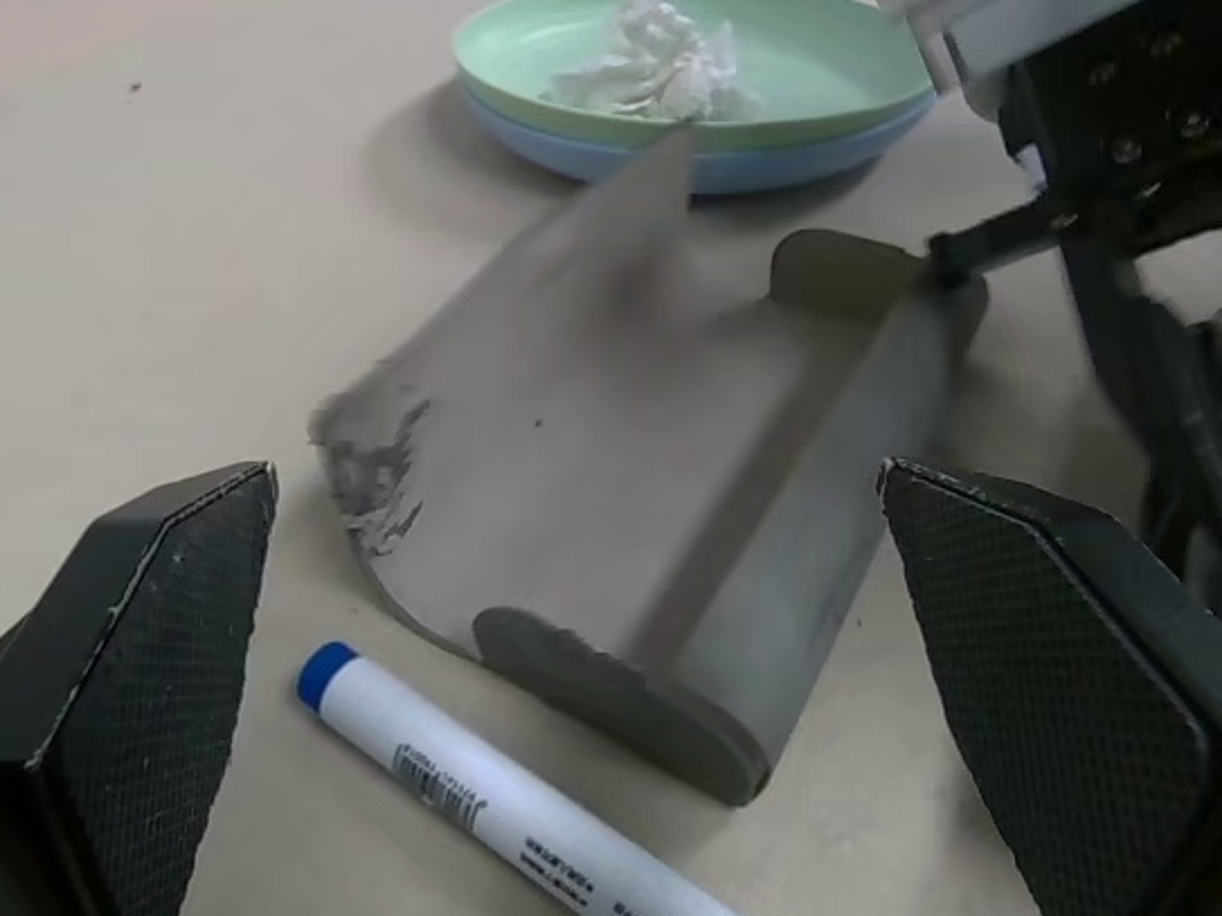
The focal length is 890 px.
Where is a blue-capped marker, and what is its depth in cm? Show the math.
Position in the image: (570, 854)
Opposite edges: (506, 857), (553, 791)
Apparent size = √((553 - 506)² + (857 - 791)²) = 81 px
Actual size ≈ 1.3 cm
Depth = focal length × actual size / apparent size = 890 × 1.3 / 81 = 14.3 cm
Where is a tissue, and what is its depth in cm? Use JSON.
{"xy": [665, 73], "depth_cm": 31.1}
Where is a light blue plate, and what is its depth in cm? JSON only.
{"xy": [784, 167], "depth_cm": 28.9}
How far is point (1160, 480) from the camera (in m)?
0.162
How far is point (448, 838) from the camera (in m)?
0.150
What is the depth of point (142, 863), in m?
0.066
